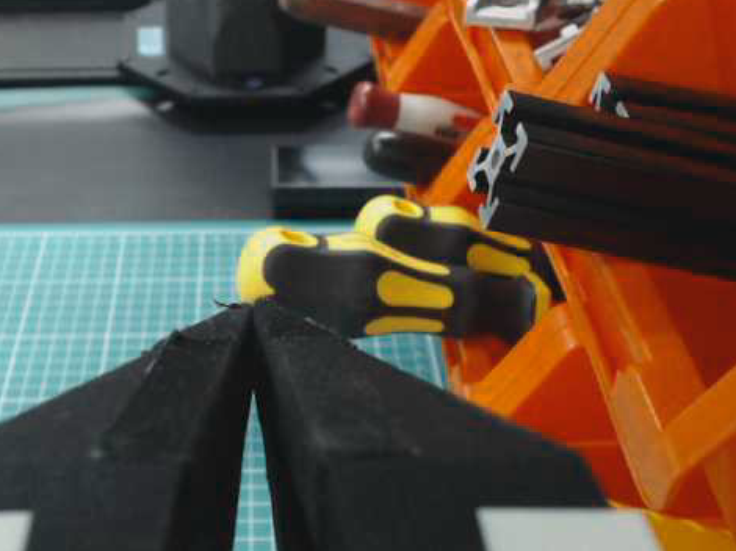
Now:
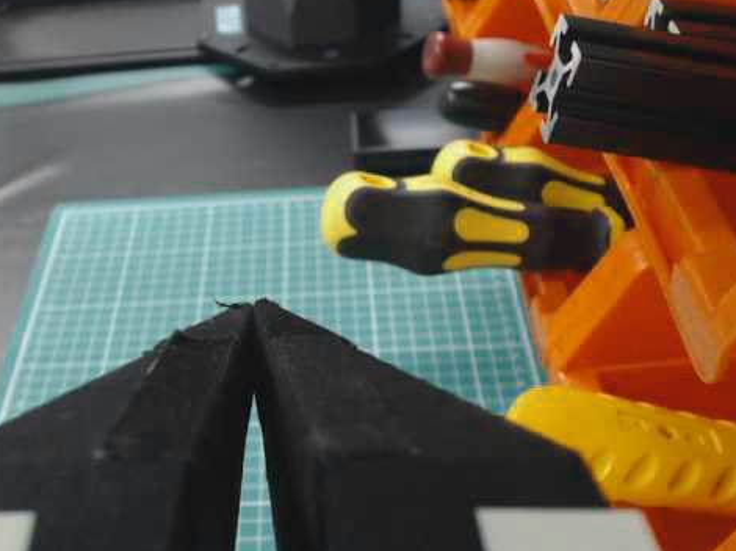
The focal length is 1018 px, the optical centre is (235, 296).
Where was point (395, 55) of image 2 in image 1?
[318, 90]
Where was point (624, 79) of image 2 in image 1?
[571, 166]
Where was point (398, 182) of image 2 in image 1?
[320, 240]
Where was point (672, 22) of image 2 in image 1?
[620, 104]
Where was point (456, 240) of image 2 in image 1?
[379, 304]
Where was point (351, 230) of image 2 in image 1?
[269, 290]
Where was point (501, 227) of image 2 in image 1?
[426, 292]
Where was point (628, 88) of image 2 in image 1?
[576, 176]
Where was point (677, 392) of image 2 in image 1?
[599, 473]
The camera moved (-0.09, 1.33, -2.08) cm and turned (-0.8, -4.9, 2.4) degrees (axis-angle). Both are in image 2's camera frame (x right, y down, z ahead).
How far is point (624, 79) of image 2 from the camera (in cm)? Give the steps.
Same point in image 1: (571, 166)
Lens distortion: small
With the camera's turn undone = (571, 166) rotated by (0.8, 4.9, -2.4) degrees = (665, 131)
Shift in y = 131 - 79 = 52 px
Pixels from centre = 131 - 296 = -165 px
Depth = (focal length × move down - pixels from centre × move ahead) / shift = (1018 × 1.33 - (-165) × (-2.08)) / 52 = (1353.94 - 343.2) / 52 = 1010.74 / 52 = 19.4 cm
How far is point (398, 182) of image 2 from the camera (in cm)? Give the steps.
Same point in image 1: (320, 240)
Lens distortion: small
With the camera's turn undone = (320, 240) rotated by (0.8, 4.9, -2.4) degrees = (406, 220)
Shift in y = 220 - 182 = 38 px
Pixels from centre = 220 - 296 = -76 px
Depth = (focal length × move down - pixels from centre × move ahead) / shift = (1018 × 1.33 - (-76) × (-2.08)) / 38 = (1353.94 - 158.08) / 38 = 1195.86 / 38 = 31.5 cm
